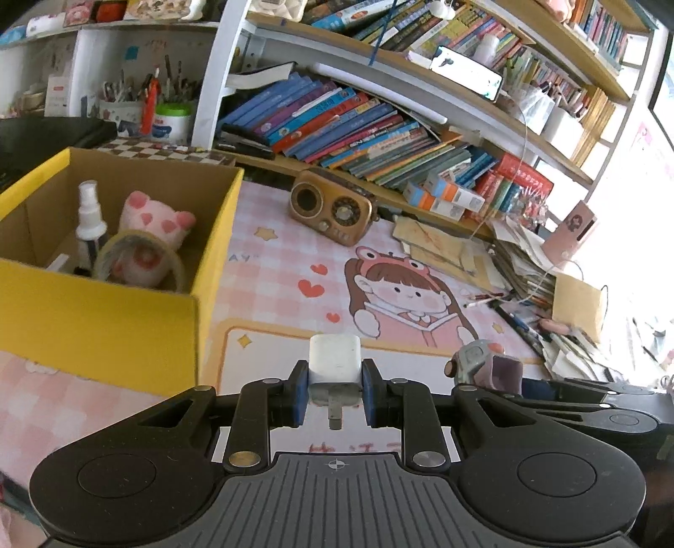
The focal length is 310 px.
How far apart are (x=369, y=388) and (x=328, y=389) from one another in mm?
25

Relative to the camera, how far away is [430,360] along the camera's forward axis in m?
0.367

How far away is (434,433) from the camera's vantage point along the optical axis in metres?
0.068

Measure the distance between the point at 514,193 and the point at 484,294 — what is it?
0.445 meters

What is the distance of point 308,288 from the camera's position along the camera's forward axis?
0.392 metres

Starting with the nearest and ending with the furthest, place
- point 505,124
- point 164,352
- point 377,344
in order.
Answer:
point 164,352 < point 377,344 < point 505,124

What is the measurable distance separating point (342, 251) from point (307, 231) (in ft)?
0.222

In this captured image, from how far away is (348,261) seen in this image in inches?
18.64

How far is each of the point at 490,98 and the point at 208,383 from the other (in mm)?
684

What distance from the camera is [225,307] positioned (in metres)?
0.320

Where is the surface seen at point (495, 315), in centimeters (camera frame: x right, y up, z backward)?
(27.7, -4.3, -50.7)

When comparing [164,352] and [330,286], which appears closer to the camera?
[164,352]

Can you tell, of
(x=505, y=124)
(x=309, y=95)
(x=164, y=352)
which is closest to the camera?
(x=164, y=352)

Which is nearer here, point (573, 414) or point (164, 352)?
point (573, 414)

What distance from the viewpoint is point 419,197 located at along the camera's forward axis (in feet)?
2.184

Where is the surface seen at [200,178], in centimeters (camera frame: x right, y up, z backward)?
(-15.3, 12.5, -30.9)

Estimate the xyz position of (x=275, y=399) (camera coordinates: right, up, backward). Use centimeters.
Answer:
(-2.0, -3.4, -9.3)

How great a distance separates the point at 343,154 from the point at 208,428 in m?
0.669

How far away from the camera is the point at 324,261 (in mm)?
451

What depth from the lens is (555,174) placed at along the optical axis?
2.563ft

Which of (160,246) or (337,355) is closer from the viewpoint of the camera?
(337,355)

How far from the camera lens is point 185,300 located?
0.517ft

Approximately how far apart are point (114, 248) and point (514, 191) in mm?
932
